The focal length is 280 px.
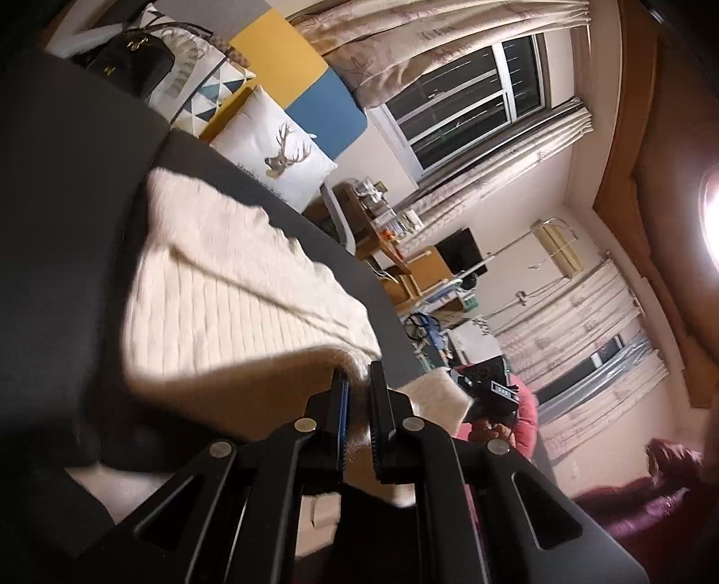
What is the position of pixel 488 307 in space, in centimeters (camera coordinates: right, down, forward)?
(164.9, 9.2, 311.0)

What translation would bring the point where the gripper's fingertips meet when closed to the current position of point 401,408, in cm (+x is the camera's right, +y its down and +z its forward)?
(1.7, 0.4, -3.8)

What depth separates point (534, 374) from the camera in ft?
8.497

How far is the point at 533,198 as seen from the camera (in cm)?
243.7

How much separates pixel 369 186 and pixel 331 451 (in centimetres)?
168.7

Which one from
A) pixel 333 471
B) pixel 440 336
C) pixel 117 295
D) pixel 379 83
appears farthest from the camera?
pixel 440 336

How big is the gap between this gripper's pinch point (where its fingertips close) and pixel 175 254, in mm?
269

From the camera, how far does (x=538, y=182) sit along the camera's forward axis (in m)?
2.213

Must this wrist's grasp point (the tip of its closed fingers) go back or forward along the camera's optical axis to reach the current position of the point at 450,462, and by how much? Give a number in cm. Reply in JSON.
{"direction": "back", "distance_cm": 7.1}

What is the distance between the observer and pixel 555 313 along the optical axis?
259.5cm

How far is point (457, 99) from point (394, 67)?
0.806 meters

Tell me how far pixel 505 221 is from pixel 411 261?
1.251m

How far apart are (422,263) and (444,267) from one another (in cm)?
21.3

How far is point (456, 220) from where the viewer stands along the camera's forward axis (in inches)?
93.66

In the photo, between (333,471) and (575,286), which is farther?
(575,286)

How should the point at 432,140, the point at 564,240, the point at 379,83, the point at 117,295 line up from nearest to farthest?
the point at 117,295 < the point at 379,83 < the point at 432,140 < the point at 564,240

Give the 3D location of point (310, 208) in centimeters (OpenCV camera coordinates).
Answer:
(-28.6, -59.4, 170.9)

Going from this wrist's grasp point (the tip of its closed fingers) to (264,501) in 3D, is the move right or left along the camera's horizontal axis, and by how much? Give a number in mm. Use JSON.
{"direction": "left", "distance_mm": 20}

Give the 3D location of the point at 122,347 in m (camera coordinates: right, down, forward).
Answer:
(-0.200, 0.041, 0.172)

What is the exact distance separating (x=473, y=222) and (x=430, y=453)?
280.8 cm

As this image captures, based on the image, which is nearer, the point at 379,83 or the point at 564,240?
the point at 379,83

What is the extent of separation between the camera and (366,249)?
1474mm

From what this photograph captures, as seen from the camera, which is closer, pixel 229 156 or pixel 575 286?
pixel 229 156

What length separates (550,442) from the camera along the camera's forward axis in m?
2.275

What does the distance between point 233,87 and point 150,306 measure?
0.825 meters

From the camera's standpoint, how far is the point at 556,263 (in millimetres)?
2674

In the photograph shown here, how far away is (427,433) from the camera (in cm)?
7.2
